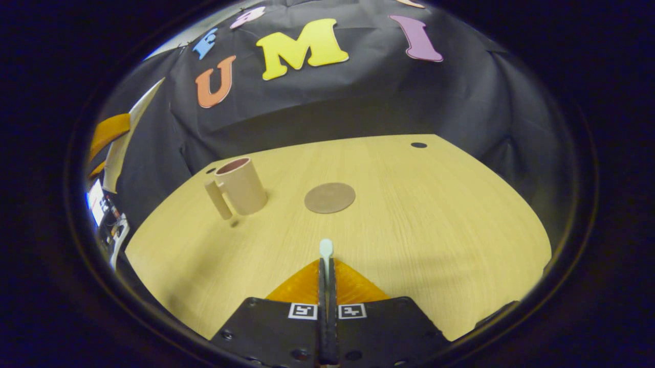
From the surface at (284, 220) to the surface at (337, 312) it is 22.2 centimeters.
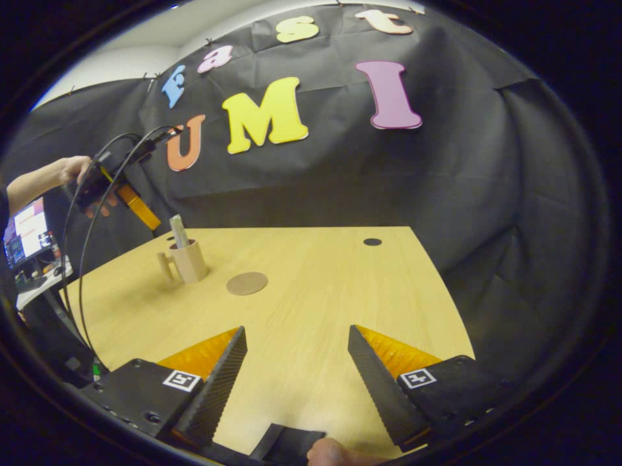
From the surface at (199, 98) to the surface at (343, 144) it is 79.0 centimeters.
